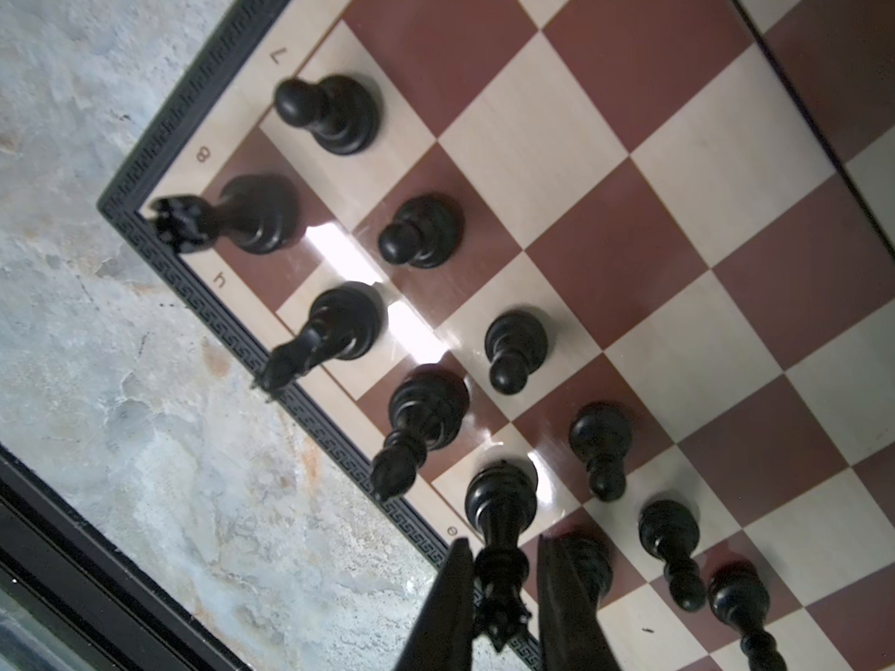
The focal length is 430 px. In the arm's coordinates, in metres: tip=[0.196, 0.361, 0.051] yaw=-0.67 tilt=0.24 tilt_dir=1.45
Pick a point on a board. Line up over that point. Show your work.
Board: pixel (594, 102)
Spot straight below the gripper: (497, 562)
Error right in the image ≈ 0.018 m
Error up in the image ≈ 0.091 m
Image right, in the arm's axes = (cos(yaw), sin(yaw)) = (cos(-0.67), sin(-0.67)) = (0.784, -0.621)
Image up, in the arm's axes = (-sin(yaw), cos(yaw)) = (0.621, 0.784)
Move = error right × image right + error up × image up = 0.018 × (0.784, -0.621) + 0.091 × (0.621, 0.784) = (0.071, 0.060) m
New position = tip + move = (0.196, 0.361) + (0.071, 0.060) = (0.267, 0.421) m
Length of the move = √(0.071² + 0.060²) = 0.093 m
Lined up already (within 0.02 m)? 0.093 ≥ 0.02, so no
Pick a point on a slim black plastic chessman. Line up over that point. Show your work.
Slim black plastic chessman: pixel (252, 216)
Spot straight below the gripper: (497, 562)
Error right in the image ≈ -0.057 m
Error up in the image ≈ 0.069 m
Image right, in the arm's axes = (cos(yaw), sin(yaw)) = (cos(-0.67), sin(-0.67)) = (0.784, -0.621)
Image up, in the arm's axes = (-sin(yaw), cos(yaw)) = (0.621, 0.784)
Move = error right × image right + error up × image up = -0.057 × (0.784, -0.621) + 0.069 × (0.621, 0.784) = (-0.002, 0.089) m
New position = tip + move = (0.196, 0.361) + (-0.002, 0.089) = (0.194, 0.450) m
Length of the move = √((-0.002)² + 0.089²) = 0.089 m
Lined up already (within 0.02 m)? 0.089 ≥ 0.02, so no
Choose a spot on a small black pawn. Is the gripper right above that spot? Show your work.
Small black pawn: pixel (331, 107)
Spot straight below the gripper: (497, 562)
Error right in the image ≈ -0.033 m
Error up in the image ≈ 0.089 m
Image right, in the arm's axes = (cos(yaw), sin(yaw)) = (cos(-0.67), sin(-0.67)) = (0.784, -0.621)
Image up, in the arm's axes = (-sin(yaw), cos(yaw)) = (0.621, 0.784)
Move = error right × image right + error up × image up = -0.033 × (0.784, -0.621) + 0.089 × (0.621, 0.784) = (0.029, 0.090) m
New position = tip + move = (0.196, 0.361) + (0.029, 0.090) = (0.225, 0.451) m
Length of the move = √(0.029² + 0.090²) = 0.095 m
Lined up (within 0.02 m)? 0.095 ≥ 0.02, so no
